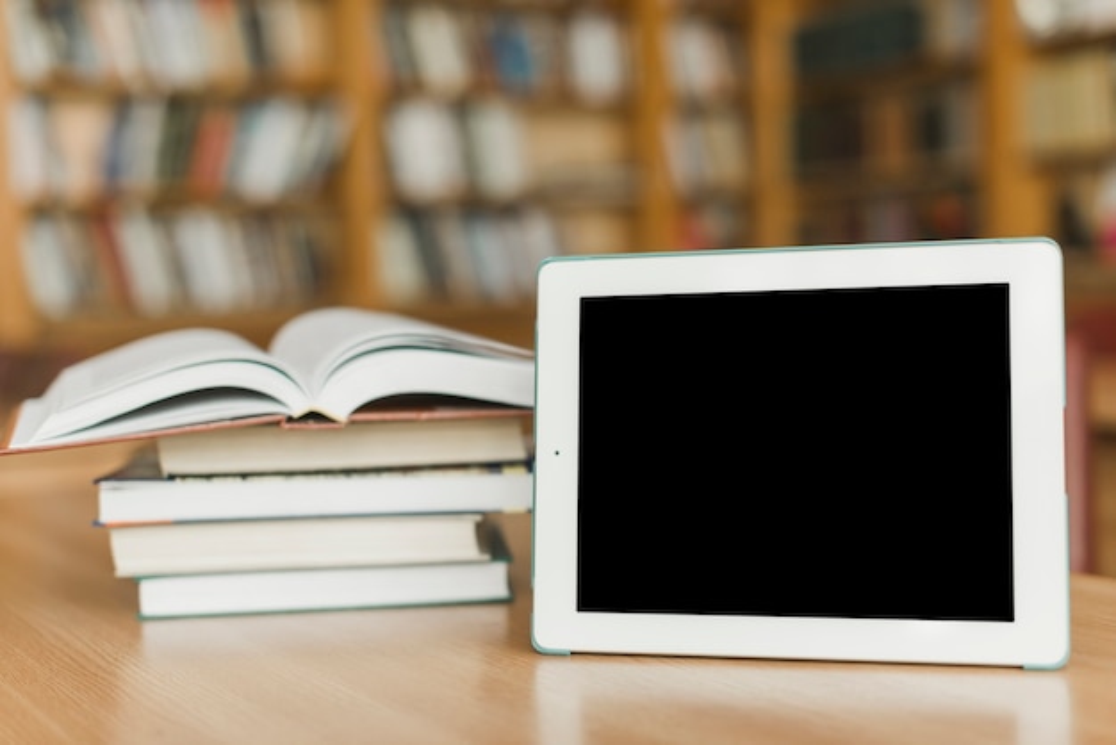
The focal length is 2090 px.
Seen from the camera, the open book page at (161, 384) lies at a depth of 1.02 meters.
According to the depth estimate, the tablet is 0.97 meters from the camera.
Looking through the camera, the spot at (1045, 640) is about 0.93 meters away.
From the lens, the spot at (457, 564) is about 1.07 meters away.
